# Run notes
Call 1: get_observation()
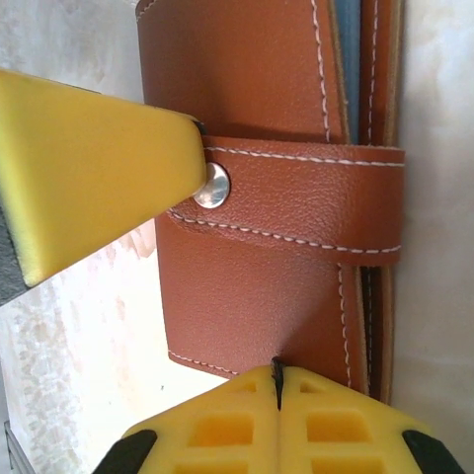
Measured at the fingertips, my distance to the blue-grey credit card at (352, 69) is 2.8 inches.
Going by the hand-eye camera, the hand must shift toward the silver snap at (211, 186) up.
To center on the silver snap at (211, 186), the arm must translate left.
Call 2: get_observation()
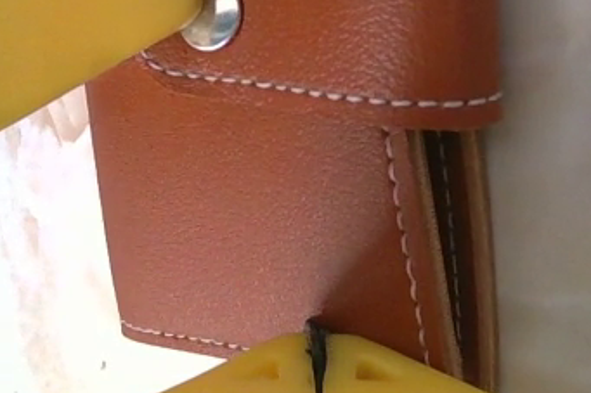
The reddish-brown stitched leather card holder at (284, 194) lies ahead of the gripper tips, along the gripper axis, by 0.4 inches.
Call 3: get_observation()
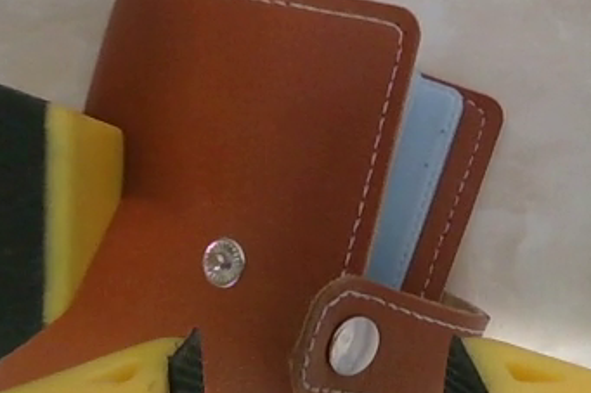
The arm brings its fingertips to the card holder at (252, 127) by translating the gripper 0.5 inches left, 0.6 inches up and 1.7 inches forward.
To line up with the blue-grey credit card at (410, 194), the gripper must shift right.
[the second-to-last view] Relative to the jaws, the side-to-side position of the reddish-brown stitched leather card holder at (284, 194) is 0.2 inches left.
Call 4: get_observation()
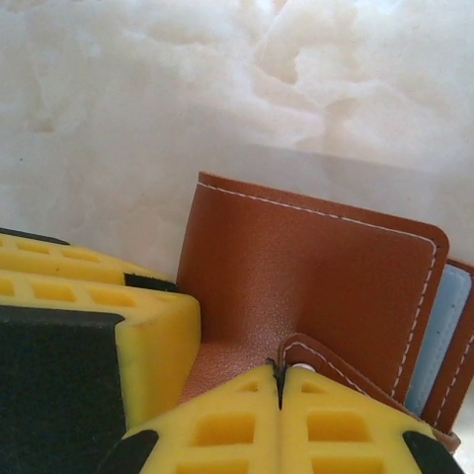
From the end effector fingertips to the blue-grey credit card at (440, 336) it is 1.7 inches.
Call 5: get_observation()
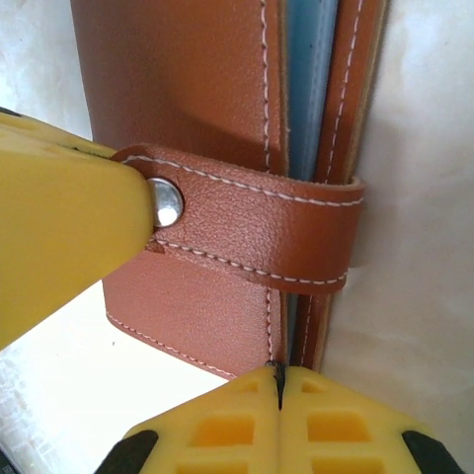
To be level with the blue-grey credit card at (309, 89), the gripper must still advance 0.4 inches.
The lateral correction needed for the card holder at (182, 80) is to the left.
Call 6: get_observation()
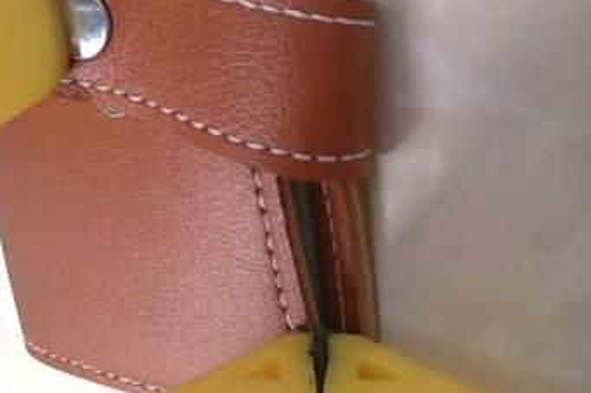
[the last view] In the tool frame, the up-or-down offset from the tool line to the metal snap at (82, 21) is 1.8 inches up.
